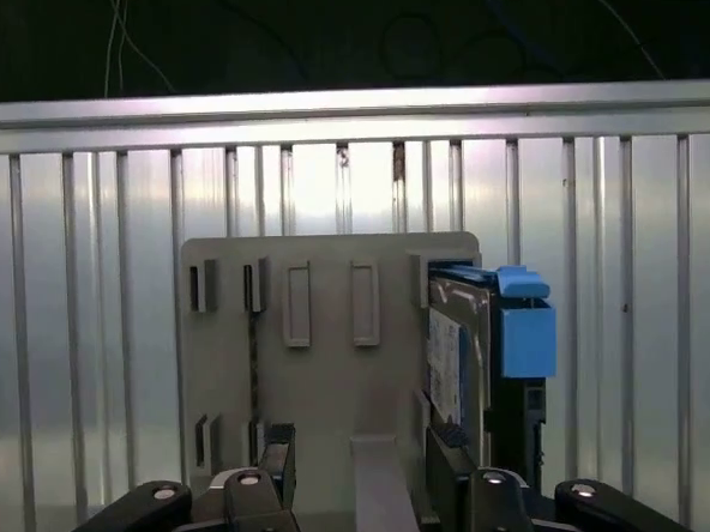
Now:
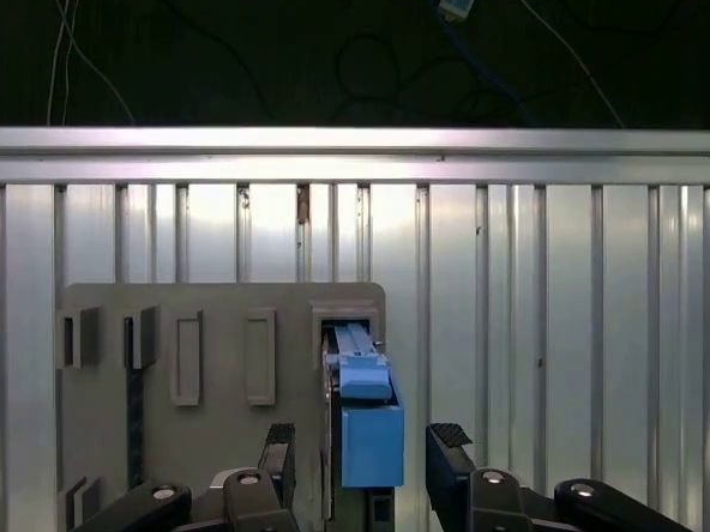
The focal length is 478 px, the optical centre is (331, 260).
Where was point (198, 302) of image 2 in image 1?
[305, 253]
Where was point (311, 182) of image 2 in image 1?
[406, 140]
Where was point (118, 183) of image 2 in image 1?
[227, 147]
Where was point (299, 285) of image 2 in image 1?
[398, 236]
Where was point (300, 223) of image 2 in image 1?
[395, 179]
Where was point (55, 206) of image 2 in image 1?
[171, 169]
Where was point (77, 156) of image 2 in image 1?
[190, 122]
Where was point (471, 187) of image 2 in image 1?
[558, 140]
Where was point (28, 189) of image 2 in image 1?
[147, 155]
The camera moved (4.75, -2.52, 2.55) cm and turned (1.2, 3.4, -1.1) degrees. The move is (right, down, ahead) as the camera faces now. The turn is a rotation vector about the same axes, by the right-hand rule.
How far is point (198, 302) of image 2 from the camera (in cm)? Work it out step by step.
Same point in image 1: (305, 253)
Lens distortion: small
With the camera's turn undone = (305, 253) rotated by (-1.2, -3.4, 1.1) degrees = (276, 262)
Shift in x = 276 − 198 = 78 px
Pixels from centre = 276 − 331 = -55 px
Depth = (focal length × move right − pixels from centre × move ahead) ÷ shift = (478 × 4.75 − (-55) × 2.55) ÷ 78 = (2270.5 − (-140.25)) ÷ 78 = 2410.75 ÷ 78 = 30.9 cm
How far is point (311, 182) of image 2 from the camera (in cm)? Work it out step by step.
Same point in image 1: (406, 140)
Lens distortion: small
With the camera's turn undone = (406, 140) rotated by (-1.2, -3.4, 1.1) degrees = (379, 153)
Shift in x = 379 − 311 = 68 px
Pixels from centre = 379 − 331 = 48 px
Depth = (focal length × move right − pixels from centre × move ahead) ÷ shift = (478 × 4.75 − 48 × 2.55) ÷ 68 = (2270.5 − 122.4) ÷ 68 = 2148.1 ÷ 68 = 31.6 cm
